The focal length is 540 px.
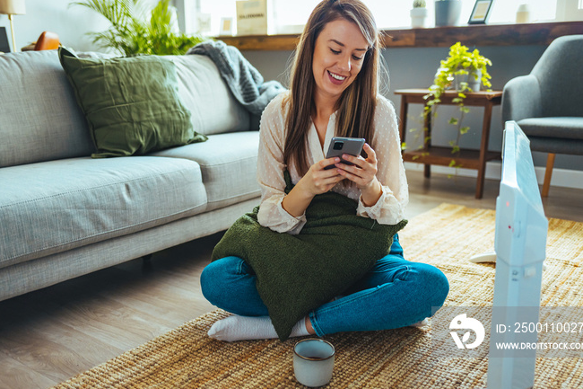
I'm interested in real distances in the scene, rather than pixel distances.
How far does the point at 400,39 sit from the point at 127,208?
2.45 m

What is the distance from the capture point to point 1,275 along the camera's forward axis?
1.40 metres

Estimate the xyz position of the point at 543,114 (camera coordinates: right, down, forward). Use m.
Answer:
(1.41, -0.45, 3.02)

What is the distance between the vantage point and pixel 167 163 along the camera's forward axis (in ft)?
6.20

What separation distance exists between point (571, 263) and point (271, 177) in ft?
3.99

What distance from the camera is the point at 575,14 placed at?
3150mm

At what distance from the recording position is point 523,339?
85 centimetres

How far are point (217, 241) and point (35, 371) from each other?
44.5 inches

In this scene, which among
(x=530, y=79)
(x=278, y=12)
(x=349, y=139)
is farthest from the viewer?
(x=278, y=12)

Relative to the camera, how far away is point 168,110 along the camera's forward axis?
2197 millimetres

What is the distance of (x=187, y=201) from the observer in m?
1.88

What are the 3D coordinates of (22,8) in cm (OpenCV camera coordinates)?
(-192, -133, 386)

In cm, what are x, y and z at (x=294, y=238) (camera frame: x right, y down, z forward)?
(1, 11, 137)

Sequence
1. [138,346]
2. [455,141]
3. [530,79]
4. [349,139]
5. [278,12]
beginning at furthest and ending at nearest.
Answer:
[278,12] > [455,141] > [530,79] > [138,346] > [349,139]

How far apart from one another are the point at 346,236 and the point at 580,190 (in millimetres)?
2389

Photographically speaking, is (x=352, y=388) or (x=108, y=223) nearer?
(x=352, y=388)

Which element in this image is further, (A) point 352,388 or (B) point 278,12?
(B) point 278,12

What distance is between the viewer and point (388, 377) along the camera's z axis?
4.06 ft

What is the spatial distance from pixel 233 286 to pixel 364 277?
348mm

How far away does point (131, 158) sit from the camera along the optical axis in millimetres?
1965

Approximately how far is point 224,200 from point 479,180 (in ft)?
5.28

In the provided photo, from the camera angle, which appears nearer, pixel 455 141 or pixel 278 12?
pixel 455 141

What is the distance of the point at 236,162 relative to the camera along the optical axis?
2095 mm
